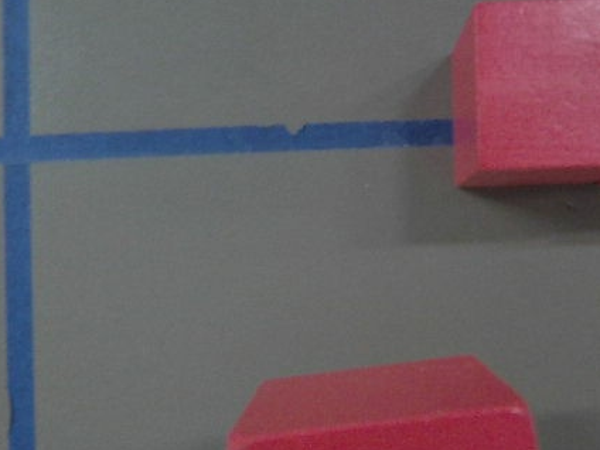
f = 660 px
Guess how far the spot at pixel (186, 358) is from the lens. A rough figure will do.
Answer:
Approx. 25 cm
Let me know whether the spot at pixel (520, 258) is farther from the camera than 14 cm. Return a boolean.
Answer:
True
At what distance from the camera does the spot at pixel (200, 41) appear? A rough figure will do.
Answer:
Approx. 25 cm
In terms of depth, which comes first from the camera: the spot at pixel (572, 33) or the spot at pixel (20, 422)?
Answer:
The spot at pixel (572, 33)
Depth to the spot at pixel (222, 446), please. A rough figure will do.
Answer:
Approx. 24 cm
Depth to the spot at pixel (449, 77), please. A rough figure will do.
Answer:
Approx. 24 cm
